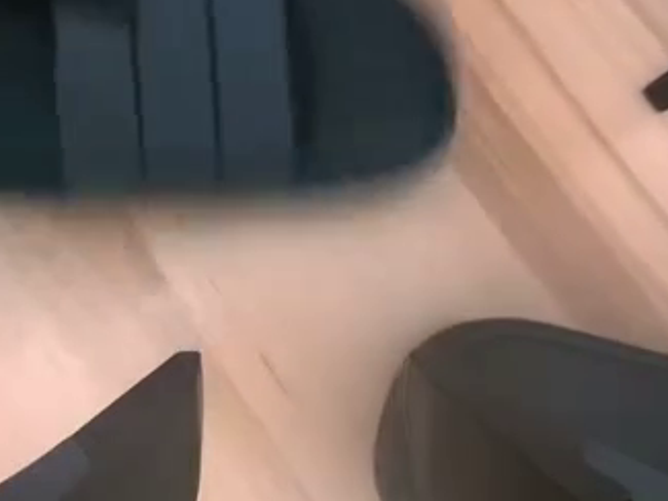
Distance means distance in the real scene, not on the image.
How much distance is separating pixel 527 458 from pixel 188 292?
0.595 ft

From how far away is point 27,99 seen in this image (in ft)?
0.578

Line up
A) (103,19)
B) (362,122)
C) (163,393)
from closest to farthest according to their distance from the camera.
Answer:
(163,393) → (103,19) → (362,122)

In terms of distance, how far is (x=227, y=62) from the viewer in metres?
0.188

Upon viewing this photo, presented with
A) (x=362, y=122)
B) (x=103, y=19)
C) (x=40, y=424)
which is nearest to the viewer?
(x=103, y=19)

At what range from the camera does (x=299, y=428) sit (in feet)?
0.773

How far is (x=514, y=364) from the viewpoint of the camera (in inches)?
8.46

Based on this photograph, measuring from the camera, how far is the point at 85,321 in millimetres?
235

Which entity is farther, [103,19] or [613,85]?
[613,85]

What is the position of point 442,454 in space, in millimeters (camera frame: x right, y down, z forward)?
(14, 28, 92)

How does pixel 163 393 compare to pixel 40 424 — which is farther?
pixel 40 424

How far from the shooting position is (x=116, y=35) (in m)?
0.179

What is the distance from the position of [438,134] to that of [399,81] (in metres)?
0.021

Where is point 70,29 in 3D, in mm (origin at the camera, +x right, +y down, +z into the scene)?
(-72, -61, 175)

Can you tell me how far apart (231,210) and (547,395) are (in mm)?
122

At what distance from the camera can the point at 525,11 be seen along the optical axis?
25.4cm

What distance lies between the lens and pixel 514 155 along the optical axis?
0.817 ft

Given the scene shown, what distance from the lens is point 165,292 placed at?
9.36 inches

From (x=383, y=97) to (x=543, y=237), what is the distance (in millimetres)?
83

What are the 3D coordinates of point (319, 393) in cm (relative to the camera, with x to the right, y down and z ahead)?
(-0.6, 5.1, 23.7)

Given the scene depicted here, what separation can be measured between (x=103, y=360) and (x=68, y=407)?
0.021 m

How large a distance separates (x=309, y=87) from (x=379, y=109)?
0.075 ft

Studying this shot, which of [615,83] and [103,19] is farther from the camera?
[615,83]
